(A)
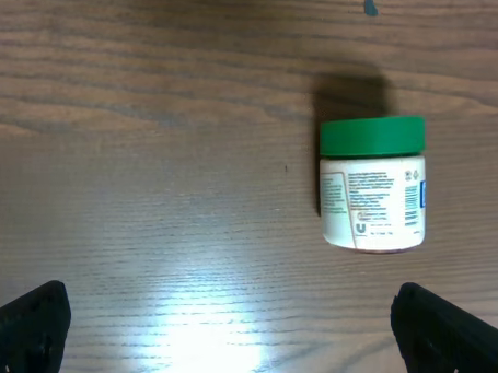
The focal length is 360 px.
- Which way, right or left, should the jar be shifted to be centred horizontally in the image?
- Left.
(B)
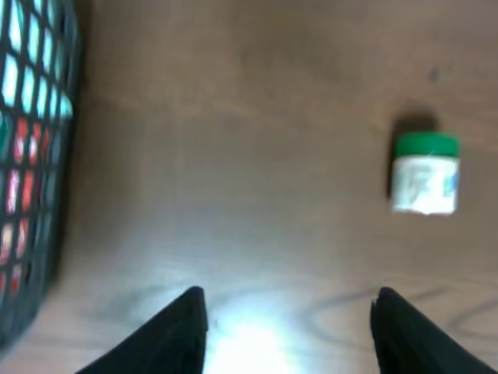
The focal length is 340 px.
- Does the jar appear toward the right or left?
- Right.
